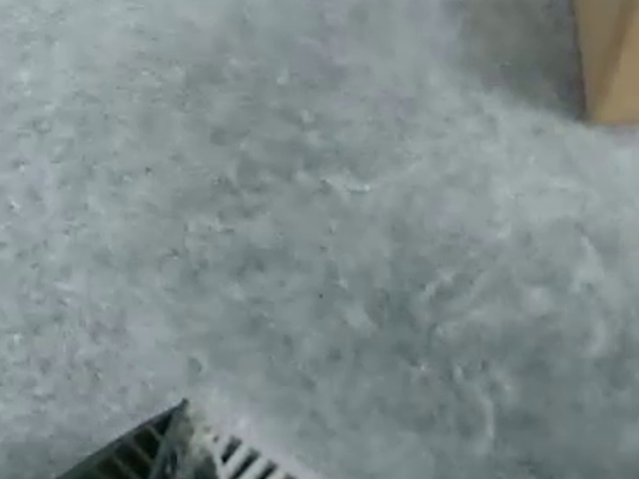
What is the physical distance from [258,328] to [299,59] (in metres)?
0.114

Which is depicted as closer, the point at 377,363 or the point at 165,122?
the point at 377,363

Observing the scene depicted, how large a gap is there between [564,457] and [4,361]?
150 millimetres

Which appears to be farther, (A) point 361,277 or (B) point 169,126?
(B) point 169,126

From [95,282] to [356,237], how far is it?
0.079m

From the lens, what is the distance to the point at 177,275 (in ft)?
0.746

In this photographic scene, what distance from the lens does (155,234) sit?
23.8 centimetres

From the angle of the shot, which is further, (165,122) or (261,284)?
(165,122)

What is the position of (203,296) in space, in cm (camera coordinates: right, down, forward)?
(-3.3, 1.6, 22.2)

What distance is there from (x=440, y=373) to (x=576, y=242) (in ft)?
0.188

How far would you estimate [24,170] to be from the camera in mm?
259

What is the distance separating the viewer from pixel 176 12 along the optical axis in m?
0.307

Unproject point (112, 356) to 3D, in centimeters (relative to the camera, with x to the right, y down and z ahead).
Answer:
(-5.8, 3.3, 21.1)

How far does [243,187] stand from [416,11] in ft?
0.333

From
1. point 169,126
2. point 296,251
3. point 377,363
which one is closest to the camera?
point 377,363

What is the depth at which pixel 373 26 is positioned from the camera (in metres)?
0.293

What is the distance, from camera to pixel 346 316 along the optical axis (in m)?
0.215

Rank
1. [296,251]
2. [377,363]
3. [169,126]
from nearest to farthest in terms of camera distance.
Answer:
[377,363]
[296,251]
[169,126]

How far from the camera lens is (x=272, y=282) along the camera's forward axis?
0.224 meters

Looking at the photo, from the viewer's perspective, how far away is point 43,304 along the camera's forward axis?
0.733 feet

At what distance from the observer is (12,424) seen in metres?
0.199

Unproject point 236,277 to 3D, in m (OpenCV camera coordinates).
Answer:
(-0.024, 0.011, 0.226)

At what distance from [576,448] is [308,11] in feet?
0.617
